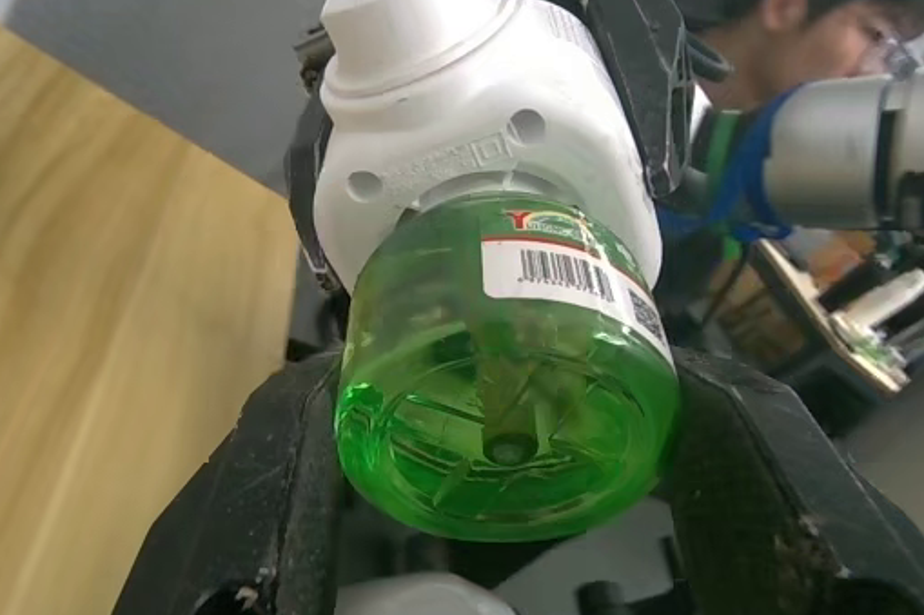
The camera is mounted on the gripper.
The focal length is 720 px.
(1) In this image, is the small translucent green bottle narrower than 0.7 in? Return a boolean.
Solution: False
(2) From the camera, how far is the small translucent green bottle?
Solution: Seen from the camera, the small translucent green bottle lies at a depth of 3.2 in.
